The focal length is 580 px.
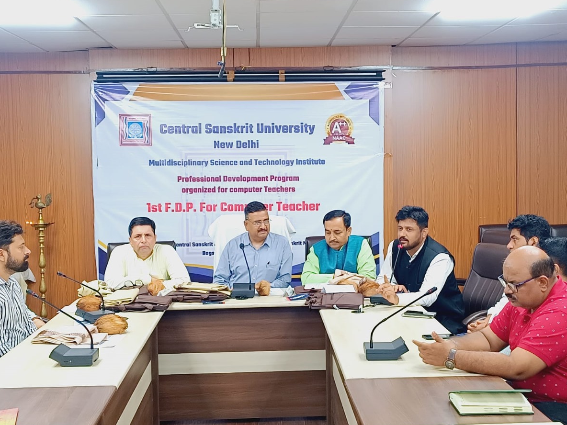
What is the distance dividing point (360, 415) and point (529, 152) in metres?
4.50

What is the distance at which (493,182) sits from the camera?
5635 mm

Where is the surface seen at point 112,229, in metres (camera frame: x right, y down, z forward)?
(-1.60, 0.16, 5.49)

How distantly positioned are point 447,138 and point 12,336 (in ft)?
13.7

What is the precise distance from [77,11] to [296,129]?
221 cm

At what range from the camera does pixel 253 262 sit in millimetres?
4509

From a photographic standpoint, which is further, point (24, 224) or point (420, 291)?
point (24, 224)

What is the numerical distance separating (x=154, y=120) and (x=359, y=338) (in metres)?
3.47

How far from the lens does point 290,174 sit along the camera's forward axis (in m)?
5.55

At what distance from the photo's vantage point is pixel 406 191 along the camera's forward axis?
5631mm

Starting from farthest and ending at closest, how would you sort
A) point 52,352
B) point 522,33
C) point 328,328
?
point 522,33
point 328,328
point 52,352

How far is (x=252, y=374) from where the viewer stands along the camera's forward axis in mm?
3617

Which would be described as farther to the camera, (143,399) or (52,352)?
(143,399)

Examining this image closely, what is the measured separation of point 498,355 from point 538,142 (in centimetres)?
401

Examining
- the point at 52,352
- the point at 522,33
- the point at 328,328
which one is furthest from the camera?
the point at 522,33

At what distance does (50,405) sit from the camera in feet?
6.37

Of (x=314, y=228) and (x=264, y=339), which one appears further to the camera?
(x=314, y=228)

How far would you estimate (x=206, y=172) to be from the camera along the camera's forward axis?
18.2 feet

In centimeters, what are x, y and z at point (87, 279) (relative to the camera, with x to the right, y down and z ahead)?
(-187, 64, 559)

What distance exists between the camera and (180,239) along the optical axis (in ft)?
18.1

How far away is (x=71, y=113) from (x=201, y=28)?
1.67 metres

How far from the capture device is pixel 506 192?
5643mm

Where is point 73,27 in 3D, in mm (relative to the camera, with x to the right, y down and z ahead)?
(-1647, -1448, 4575)
